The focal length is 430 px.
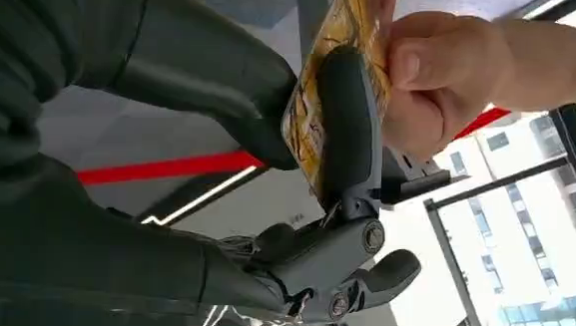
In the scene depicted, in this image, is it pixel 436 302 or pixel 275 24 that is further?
pixel 436 302

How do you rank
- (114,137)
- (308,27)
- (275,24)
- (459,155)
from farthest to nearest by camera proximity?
(459,155) > (114,137) > (275,24) > (308,27)

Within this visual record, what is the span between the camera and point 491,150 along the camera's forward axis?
144.52 inches

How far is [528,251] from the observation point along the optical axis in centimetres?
347.3

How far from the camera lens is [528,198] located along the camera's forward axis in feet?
11.294

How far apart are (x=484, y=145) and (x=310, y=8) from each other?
286.0cm

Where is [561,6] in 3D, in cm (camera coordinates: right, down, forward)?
(204.3, -117.5, 295.9)

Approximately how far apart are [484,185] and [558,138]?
74.2 centimetres

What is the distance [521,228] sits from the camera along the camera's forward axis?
3505 mm

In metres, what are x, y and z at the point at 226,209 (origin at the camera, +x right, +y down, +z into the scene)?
(-0.610, 0.475, 4.520)

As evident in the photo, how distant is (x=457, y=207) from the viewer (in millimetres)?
3925

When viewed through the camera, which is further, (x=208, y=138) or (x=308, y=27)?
(x=208, y=138)

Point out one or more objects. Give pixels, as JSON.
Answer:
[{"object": "yellow card", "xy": [310, 122]}]

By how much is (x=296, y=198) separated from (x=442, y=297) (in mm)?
1535

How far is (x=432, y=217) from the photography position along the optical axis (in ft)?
13.264

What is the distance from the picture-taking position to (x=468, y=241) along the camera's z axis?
152.27 inches

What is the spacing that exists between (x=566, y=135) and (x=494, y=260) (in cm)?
131.1

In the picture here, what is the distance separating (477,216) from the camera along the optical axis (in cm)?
379.0
